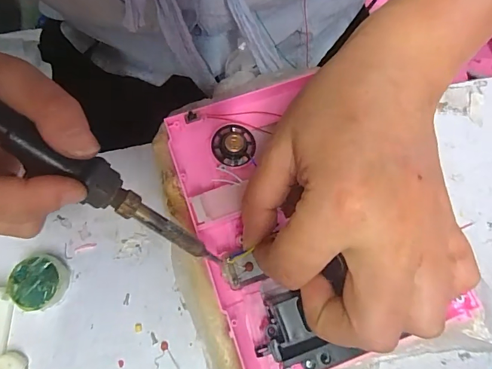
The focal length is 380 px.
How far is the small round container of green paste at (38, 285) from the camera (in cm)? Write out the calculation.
Endpoints: (7, 282), (69, 282)
Actual span ≈ 4.0 cm
Span in pixels = 69 − 7 = 62 px
Depth = focal length × actual span ÷ span in pixels = 380 × 4.0 ÷ 62 = 24.5 cm
